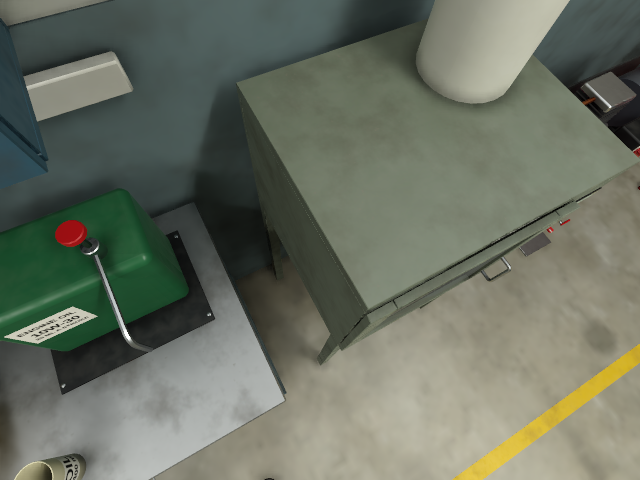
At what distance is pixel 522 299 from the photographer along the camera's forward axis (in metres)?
1.992

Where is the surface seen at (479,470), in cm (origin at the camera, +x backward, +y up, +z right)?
(-165.0, -107.2, 74.2)

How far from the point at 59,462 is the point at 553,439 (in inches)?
78.91

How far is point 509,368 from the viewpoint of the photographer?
1.840 metres

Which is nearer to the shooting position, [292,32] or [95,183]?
[292,32]

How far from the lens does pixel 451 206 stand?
0.656 meters

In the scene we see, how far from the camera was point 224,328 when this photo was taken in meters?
0.964

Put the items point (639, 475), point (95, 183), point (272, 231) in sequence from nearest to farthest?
point (95, 183) < point (272, 231) < point (639, 475)

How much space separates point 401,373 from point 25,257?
1.616 m

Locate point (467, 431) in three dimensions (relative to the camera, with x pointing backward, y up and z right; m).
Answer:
(-1.712, -0.924, 0.712)

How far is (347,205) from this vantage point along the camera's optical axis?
645mm

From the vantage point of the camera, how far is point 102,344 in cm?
92.6

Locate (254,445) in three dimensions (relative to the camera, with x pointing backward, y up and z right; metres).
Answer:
(-1.639, -0.949, -0.302)

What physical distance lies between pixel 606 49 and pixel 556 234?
998 mm

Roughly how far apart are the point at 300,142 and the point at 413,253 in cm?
30.4

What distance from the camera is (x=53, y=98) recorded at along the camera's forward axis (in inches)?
24.31

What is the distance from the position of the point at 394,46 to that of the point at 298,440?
1.639 meters

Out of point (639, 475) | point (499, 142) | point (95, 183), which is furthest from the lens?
point (639, 475)

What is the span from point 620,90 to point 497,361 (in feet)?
4.307

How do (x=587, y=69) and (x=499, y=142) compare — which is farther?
(x=587, y=69)

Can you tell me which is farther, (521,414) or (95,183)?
(521,414)

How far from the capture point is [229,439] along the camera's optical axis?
64.66 inches

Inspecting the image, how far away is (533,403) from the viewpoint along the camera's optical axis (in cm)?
177.9
